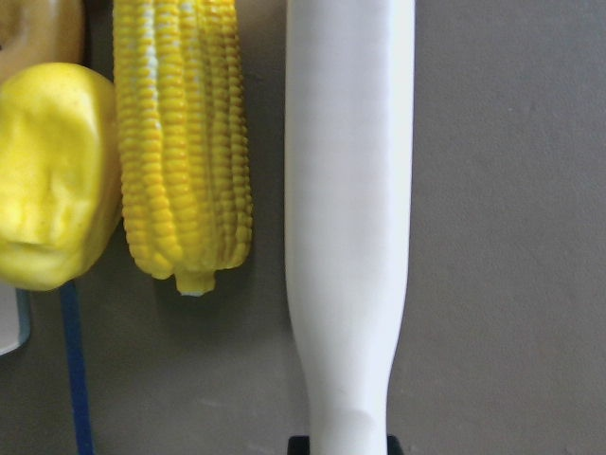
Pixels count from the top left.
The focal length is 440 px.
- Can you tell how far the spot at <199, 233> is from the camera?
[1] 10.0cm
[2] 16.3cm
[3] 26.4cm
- 2
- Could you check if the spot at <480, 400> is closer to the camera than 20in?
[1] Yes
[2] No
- 1
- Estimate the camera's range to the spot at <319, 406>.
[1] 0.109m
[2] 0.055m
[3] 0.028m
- 1
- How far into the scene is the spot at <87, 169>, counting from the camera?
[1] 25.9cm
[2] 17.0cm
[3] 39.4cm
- 2
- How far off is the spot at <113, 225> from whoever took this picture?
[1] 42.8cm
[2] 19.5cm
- 2
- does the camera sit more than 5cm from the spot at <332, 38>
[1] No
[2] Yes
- 2
